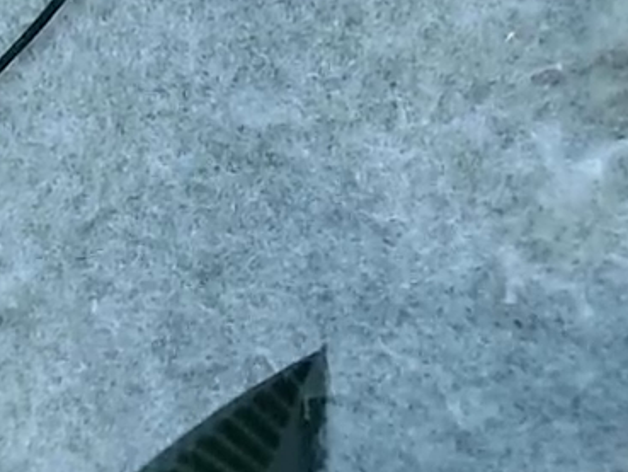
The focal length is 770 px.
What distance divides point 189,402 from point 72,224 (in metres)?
0.050

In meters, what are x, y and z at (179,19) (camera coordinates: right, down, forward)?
(-0.029, -0.047, 0.173)

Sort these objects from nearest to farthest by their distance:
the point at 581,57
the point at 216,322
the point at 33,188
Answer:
the point at 581,57 → the point at 216,322 → the point at 33,188

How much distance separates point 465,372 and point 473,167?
0.122 feet

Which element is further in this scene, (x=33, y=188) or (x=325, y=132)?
(x=33, y=188)

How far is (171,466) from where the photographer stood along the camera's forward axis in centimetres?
10.1

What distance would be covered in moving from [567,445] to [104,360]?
0.321 feet

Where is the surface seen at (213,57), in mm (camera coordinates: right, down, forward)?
(-21, -38, 168)

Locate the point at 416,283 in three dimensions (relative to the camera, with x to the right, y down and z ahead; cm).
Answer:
(1.9, 0.9, 14.1)

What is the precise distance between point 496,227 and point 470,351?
2.3cm

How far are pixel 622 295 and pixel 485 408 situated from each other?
30 millimetres

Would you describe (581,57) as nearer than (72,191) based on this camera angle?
Yes

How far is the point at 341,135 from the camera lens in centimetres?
15.2

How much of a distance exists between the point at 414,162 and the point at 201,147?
0.048 metres

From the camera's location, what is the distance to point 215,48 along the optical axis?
168 mm

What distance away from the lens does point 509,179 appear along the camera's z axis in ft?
0.448

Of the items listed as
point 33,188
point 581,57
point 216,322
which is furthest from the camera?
point 33,188

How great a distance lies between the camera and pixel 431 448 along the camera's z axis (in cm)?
13.6

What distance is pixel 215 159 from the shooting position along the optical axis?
6.45 inches

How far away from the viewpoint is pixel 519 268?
5.27 inches

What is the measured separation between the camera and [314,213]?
0.500ft

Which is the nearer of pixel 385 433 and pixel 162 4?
pixel 385 433

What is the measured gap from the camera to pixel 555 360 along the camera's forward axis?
5.09 inches
